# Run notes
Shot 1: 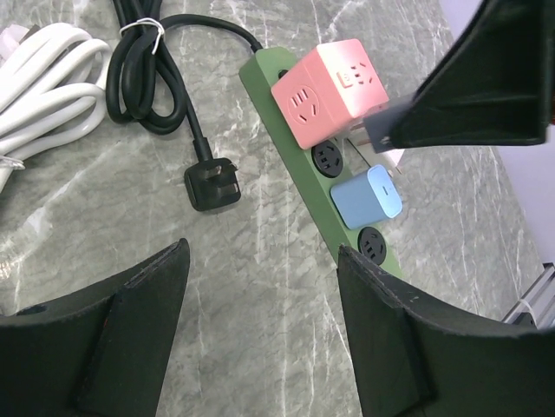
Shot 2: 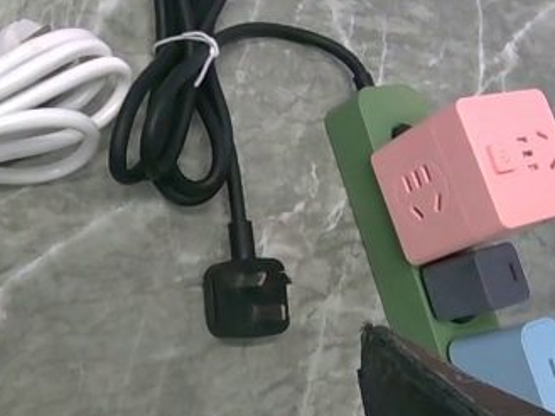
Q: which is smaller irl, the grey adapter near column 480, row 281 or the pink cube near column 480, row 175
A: grey adapter
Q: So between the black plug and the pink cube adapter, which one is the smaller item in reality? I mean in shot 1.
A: black plug
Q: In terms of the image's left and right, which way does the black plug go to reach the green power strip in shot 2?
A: right
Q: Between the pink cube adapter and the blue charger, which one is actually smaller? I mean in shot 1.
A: blue charger
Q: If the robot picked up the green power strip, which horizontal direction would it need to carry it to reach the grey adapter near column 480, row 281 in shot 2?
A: right
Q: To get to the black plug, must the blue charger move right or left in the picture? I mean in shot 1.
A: left
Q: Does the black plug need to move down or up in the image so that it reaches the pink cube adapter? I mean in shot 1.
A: up
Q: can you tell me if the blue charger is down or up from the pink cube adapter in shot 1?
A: down
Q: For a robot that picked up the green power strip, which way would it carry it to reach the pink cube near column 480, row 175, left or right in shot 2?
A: right
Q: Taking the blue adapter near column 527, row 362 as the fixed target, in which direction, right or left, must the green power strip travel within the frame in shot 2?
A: right
